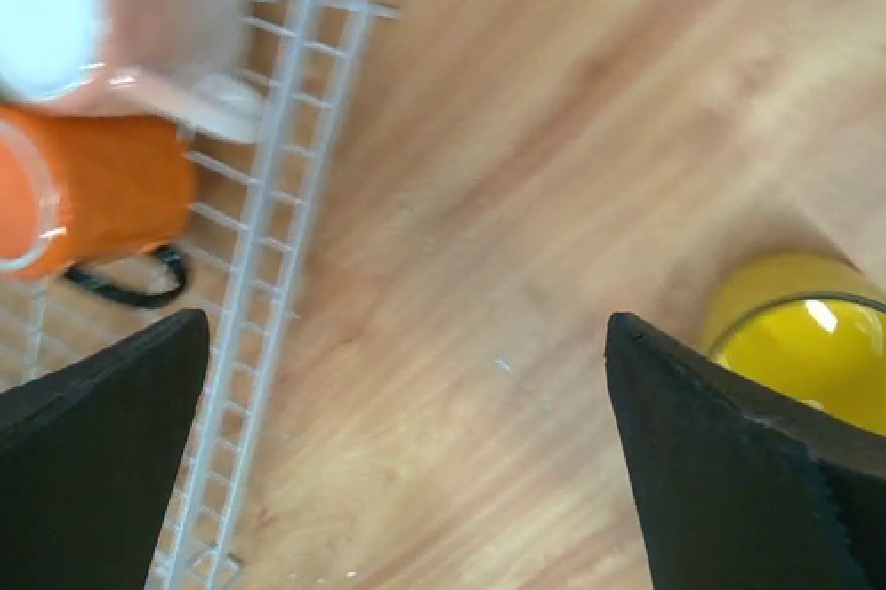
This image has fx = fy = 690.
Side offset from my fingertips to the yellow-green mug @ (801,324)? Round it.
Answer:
right 18 centimetres
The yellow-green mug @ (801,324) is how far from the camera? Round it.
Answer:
33 centimetres
